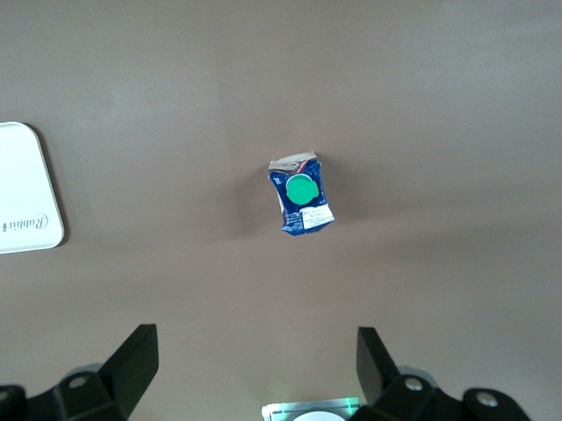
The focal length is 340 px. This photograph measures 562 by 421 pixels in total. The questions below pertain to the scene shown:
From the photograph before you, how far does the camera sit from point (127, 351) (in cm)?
12.4

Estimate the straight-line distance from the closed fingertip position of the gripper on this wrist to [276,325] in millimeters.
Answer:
501

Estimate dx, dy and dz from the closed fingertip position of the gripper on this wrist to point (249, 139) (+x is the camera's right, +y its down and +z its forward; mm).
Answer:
(-44, -178, 395)

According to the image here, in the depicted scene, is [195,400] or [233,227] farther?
[195,400]

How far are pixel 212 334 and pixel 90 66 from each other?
1.677 feet

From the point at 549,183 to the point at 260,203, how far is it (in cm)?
48.6

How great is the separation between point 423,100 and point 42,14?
0.608 metres

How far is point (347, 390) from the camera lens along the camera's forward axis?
2.202 ft

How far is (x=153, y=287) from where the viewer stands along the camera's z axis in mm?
627

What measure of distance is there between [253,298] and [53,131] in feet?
1.468

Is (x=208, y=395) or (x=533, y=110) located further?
(x=208, y=395)

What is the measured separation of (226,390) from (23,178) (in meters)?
0.544

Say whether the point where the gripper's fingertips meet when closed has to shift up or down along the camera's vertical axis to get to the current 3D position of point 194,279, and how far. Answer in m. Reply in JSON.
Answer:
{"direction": "down", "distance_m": 0.064}

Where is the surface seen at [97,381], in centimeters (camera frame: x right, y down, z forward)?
(-6.1, 5.6, 11.0)

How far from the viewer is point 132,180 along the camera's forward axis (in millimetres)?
579

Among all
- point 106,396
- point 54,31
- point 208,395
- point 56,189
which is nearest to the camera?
point 106,396

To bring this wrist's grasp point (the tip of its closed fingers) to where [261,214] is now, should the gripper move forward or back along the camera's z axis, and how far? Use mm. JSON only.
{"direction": "forward", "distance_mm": 425}

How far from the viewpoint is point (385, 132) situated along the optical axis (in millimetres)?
550

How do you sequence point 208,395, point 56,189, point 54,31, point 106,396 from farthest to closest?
point 208,395, point 56,189, point 54,31, point 106,396

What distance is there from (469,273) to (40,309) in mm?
802

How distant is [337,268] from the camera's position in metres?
0.609

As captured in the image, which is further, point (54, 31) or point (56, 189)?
point (56, 189)

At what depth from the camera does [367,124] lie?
0.548 metres

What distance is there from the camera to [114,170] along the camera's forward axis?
57.6cm

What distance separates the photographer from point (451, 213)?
1.902 ft

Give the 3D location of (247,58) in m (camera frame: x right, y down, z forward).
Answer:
(-0.056, -0.240, 0.529)

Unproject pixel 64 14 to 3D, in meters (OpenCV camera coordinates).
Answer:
(-0.337, -0.305, 0.520)
